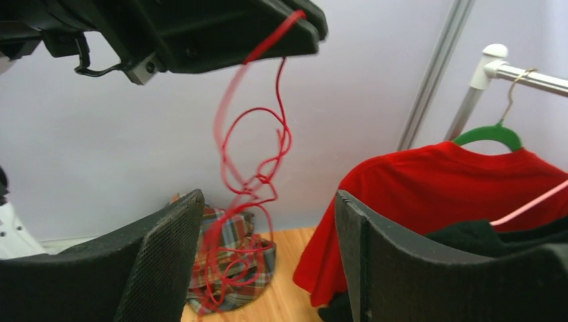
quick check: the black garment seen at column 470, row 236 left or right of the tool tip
Right.
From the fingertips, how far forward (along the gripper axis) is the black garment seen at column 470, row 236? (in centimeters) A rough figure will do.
6 centimetres.
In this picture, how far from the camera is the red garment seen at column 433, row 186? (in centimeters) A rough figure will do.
45 centimetres.
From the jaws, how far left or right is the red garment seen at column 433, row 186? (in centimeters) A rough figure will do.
24 centimetres right.
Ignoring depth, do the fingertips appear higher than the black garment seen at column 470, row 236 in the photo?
Yes.
